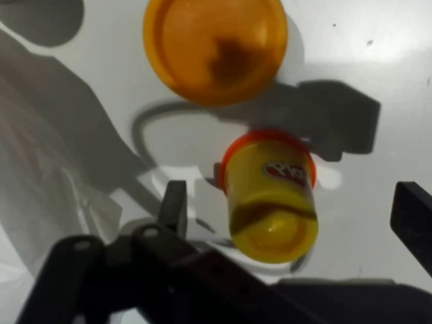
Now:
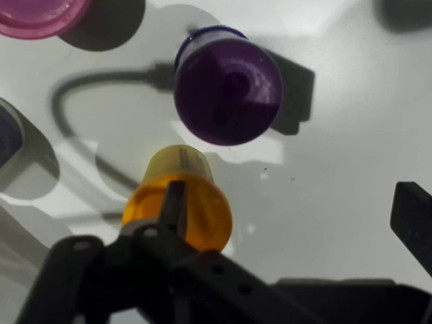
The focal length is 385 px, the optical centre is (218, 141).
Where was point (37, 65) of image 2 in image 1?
out of view
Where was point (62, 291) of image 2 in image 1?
on the gripper
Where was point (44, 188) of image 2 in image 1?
[67, 33]
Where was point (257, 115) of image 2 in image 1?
moved
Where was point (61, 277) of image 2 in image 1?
on the gripper
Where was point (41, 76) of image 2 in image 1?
out of view
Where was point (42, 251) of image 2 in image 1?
[63, 117]
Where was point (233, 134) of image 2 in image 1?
moved
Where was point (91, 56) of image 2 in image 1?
out of view
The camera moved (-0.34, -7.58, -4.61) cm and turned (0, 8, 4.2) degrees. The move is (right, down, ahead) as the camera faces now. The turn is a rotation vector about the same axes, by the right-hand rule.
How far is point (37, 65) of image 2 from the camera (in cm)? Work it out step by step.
Same point in image 1: out of view, so can't triangulate
Depth by eye: about 20.1 cm
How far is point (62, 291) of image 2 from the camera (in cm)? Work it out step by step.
Same point in image 1: it moves with the camera, so can't triangulate
Depth by eye: about 8.9 cm
